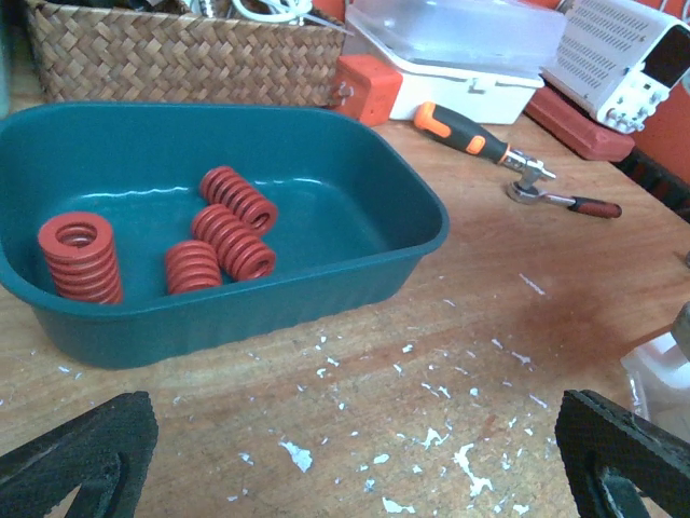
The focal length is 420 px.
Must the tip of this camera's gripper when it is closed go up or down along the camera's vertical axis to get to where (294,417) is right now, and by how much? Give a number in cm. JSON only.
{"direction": "down", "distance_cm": 4.6}

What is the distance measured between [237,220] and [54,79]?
19.0 cm

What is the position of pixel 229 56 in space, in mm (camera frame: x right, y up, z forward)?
(-107, 180, 363)

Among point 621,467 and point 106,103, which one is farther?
point 106,103

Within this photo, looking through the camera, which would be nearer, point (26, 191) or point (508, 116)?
point (26, 191)

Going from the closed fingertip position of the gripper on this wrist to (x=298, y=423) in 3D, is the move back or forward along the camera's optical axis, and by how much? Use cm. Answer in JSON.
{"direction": "forward", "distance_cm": 12.2}

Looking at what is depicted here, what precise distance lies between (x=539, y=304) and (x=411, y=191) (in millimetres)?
150

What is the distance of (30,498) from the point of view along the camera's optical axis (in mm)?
61

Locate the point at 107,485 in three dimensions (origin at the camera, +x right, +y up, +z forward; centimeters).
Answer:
(-4.8, -4.4, 8.2)

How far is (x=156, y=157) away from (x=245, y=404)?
0.179 m

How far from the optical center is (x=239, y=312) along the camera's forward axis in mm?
204

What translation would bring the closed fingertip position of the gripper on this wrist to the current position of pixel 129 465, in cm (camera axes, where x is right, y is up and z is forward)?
(-4.7, -0.8, -1.0)

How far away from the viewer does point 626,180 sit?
620mm

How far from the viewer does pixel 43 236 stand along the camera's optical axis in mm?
188

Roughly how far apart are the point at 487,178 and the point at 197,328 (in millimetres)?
389

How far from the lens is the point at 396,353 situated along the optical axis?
0.883 ft

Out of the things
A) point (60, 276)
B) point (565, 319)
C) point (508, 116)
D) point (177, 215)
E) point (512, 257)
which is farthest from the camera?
point (508, 116)

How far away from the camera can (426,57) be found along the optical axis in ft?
1.534

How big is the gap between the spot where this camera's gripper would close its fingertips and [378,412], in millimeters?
150

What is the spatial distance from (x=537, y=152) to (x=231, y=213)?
479 millimetres

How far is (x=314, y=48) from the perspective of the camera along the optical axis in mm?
401

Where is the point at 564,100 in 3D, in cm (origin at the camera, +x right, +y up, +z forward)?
(33.9, 26.1, 66.6)

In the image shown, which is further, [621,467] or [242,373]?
[242,373]

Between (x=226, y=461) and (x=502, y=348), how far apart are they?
7.86 inches

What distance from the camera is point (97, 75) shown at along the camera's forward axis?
1.041ft

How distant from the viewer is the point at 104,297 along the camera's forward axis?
0.694 feet

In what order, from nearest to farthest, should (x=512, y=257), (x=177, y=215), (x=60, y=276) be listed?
1. (x=60, y=276)
2. (x=177, y=215)
3. (x=512, y=257)
